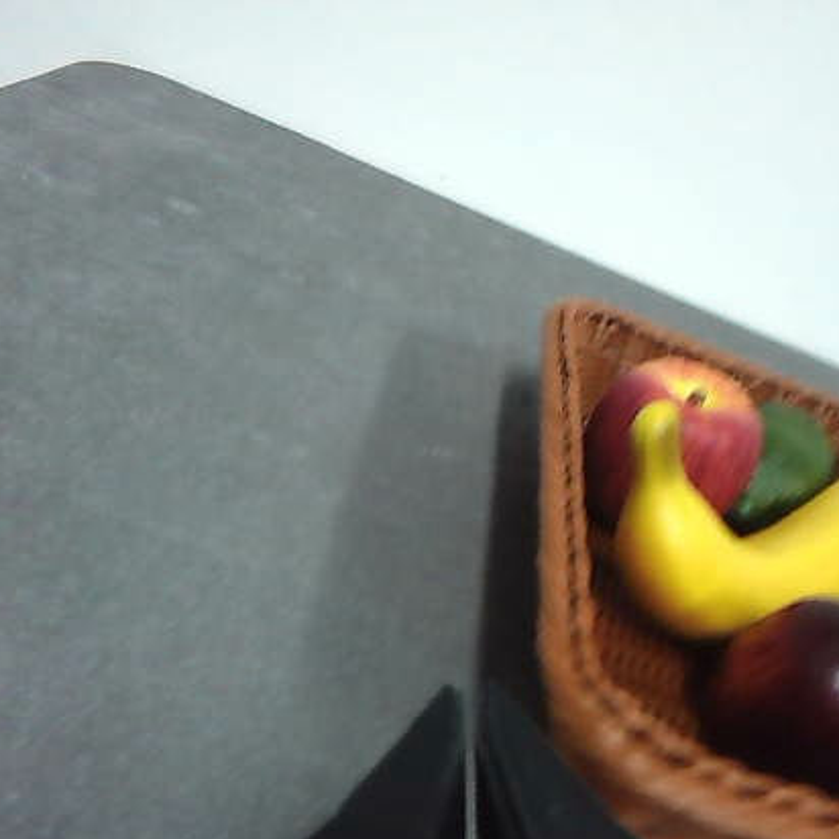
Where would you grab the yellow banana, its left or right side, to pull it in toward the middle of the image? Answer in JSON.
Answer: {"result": "left"}
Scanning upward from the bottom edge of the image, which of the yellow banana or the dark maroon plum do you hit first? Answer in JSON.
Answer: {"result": "the dark maroon plum"}
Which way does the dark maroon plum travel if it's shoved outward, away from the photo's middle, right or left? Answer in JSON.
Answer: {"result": "right"}
